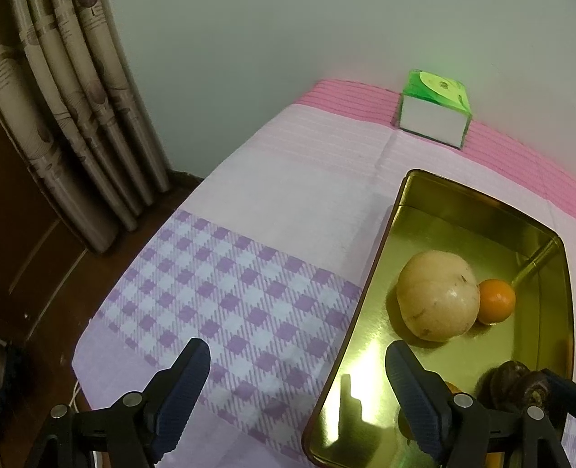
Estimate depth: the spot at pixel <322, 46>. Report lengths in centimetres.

43.8 cm

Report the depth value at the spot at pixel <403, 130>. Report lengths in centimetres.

35.2 cm

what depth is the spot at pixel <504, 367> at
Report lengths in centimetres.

14.3 cm

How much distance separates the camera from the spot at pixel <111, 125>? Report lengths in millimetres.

734 mm

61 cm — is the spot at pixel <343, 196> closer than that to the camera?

Yes

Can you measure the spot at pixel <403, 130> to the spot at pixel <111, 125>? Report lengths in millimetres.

856 mm

